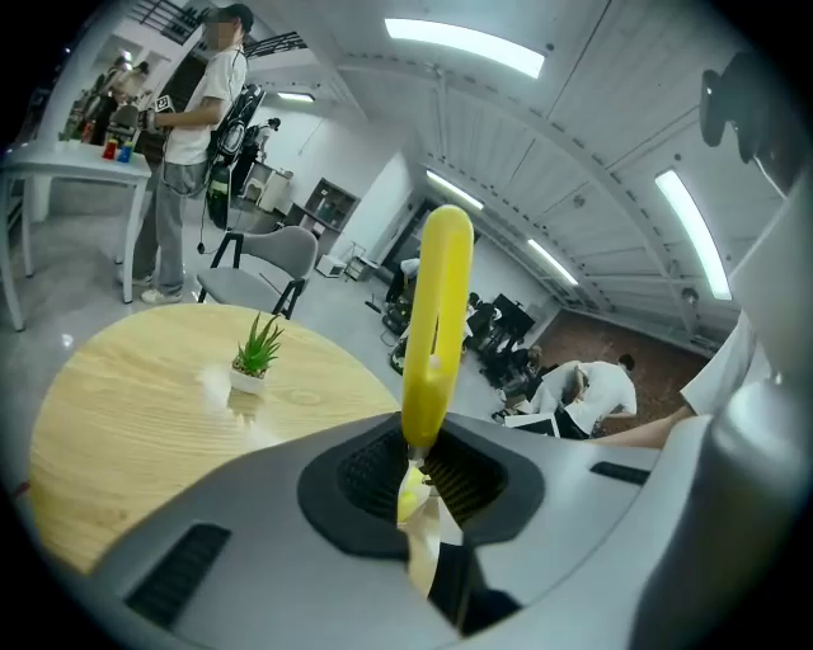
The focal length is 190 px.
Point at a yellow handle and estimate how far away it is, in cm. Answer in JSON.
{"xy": [441, 292], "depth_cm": 7.8}
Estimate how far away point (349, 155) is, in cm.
259.2
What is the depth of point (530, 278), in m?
4.48
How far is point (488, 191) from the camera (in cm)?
301.1
